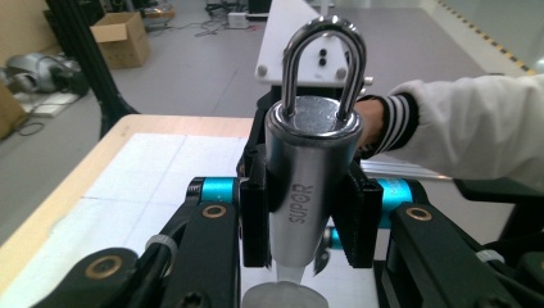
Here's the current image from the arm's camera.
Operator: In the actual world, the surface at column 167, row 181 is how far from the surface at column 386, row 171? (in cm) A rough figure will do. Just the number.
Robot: 112
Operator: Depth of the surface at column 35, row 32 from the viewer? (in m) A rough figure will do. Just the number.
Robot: 2.39
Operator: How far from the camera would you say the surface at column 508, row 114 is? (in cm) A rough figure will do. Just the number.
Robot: 30
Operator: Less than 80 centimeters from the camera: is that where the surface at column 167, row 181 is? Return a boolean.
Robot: true
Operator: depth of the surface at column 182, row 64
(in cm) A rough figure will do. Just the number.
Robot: 239
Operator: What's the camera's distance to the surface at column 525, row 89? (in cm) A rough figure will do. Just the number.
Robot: 30
